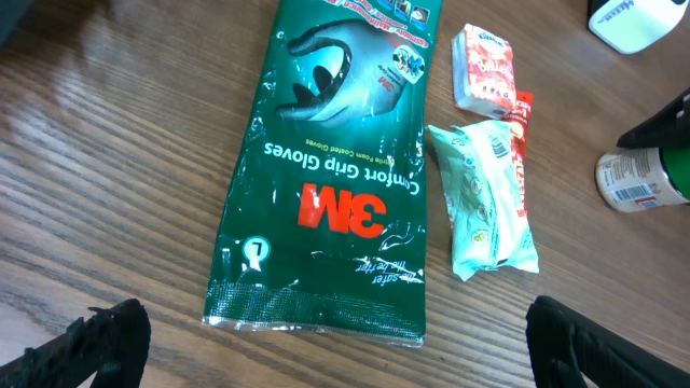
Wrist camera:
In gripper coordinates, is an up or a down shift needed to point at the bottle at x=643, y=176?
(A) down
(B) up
A
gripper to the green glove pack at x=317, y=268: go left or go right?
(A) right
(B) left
B
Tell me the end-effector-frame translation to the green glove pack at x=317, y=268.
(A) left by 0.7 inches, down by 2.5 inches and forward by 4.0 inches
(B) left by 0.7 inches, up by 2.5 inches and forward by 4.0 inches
A
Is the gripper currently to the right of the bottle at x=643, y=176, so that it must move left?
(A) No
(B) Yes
A
